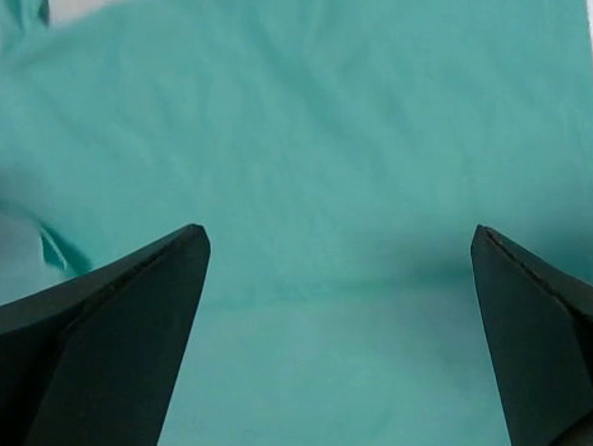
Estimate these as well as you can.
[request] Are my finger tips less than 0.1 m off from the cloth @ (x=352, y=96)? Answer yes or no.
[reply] No
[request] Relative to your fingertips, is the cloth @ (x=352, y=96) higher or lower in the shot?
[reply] Higher
